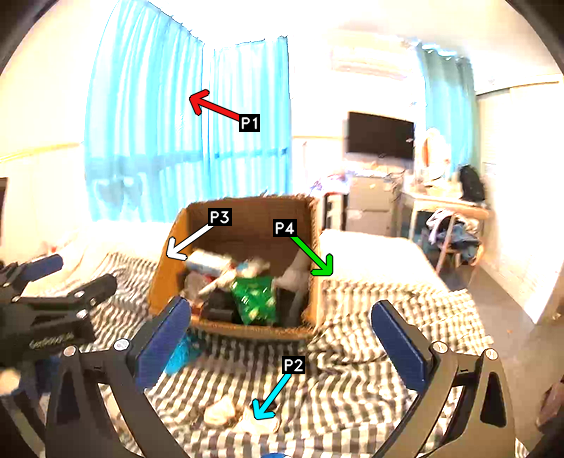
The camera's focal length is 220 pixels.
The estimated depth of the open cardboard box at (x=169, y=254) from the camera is 14.4 inches.
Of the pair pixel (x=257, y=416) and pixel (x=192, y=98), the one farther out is pixel (x=192, y=98).
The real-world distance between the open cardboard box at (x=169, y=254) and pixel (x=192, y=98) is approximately 79.7 inches.
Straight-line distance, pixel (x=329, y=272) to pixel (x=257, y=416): 12.6 inches.
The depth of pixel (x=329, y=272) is 17.9 inches.
